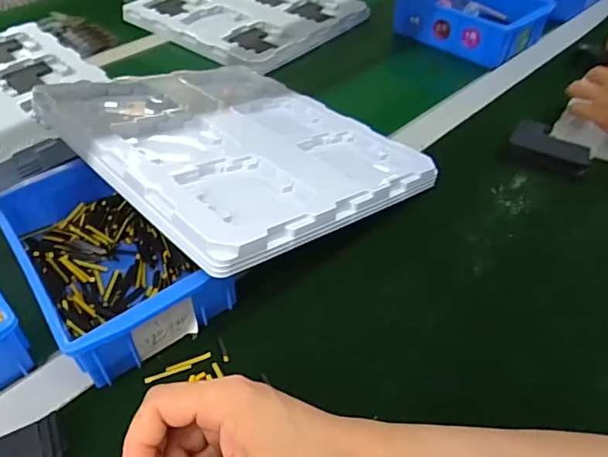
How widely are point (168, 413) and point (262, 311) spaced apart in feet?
0.520

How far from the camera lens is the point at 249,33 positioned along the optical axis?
78.9cm

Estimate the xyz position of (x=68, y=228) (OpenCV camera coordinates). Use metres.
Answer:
(-0.221, 0.000, 0.454)

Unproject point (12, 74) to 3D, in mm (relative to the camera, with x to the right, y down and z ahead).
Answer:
(-396, -208, 647)

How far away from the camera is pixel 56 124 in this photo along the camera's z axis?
1.512 feet

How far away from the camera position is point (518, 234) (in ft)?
1.580

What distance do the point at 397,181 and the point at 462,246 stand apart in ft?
0.277

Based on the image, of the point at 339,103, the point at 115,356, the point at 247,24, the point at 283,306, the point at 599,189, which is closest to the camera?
the point at 115,356

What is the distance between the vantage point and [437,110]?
65.6 cm

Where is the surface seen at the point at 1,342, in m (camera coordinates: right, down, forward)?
(-0.207, 0.078, 0.333)

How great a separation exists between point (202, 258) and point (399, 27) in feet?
2.071

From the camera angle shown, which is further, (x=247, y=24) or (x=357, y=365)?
(x=247, y=24)

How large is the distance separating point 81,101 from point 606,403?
1.724 ft

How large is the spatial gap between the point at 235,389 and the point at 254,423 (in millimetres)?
19

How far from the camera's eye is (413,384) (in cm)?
36.0

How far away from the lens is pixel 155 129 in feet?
1.561

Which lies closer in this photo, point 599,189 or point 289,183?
point 289,183

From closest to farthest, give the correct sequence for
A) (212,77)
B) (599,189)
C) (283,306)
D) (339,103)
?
(283,306) < (599,189) < (212,77) < (339,103)

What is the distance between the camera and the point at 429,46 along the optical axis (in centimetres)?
80.7

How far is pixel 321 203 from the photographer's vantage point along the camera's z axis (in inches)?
15.85

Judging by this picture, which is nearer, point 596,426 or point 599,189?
point 596,426

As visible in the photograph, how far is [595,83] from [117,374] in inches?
23.03

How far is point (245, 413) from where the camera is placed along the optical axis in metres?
0.243
